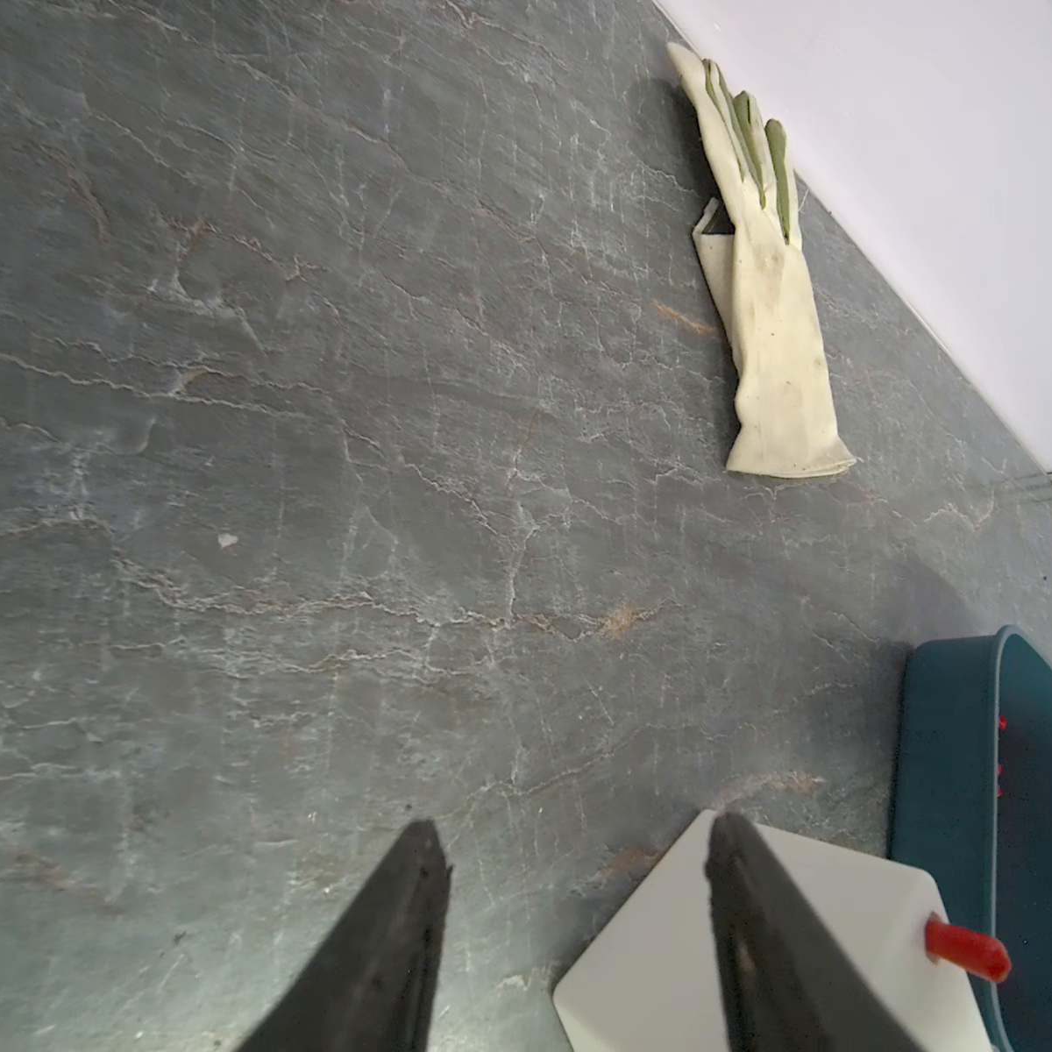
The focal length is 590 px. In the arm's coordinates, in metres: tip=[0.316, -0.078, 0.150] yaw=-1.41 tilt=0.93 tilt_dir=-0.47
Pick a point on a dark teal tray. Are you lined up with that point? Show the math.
Dark teal tray: pixel (977, 835)
Going straight down, the gripper lands at: (319, 760)
Gap right in the image: about 0.361 m
Gap up in the image: about -0.062 m
Image right, in the arm's axes = (cos(yaw), sin(yaw)) = (cos(-1.41), sin(-1.41)) = (0.160, -0.987)
Image up, in the arm's axes = (-sin(yaw), cos(yaw)) = (0.987, 0.160)
Move = gap right * image right + gap up * image up = 0.361 * (0.160, -0.987) + (-0.062) * (0.987, 0.160) = (-0.003, -0.366) m
New position = tip + move = (0.316, -0.078) + (-0.003, -0.366) = (0.313, -0.444) m
Distance to move = sqrt((-0.003)^2 + (-0.366)^2) = 0.366 m
Lined up (within 0.02 m)? 0.366 >= 0.02, so no
